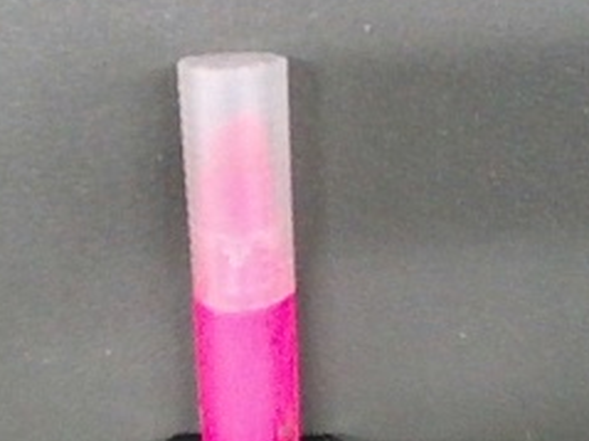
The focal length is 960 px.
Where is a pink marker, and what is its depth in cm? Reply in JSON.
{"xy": [235, 92], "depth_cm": 13.5}
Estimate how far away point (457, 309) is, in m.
0.151
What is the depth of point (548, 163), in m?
0.145
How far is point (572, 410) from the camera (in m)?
0.156
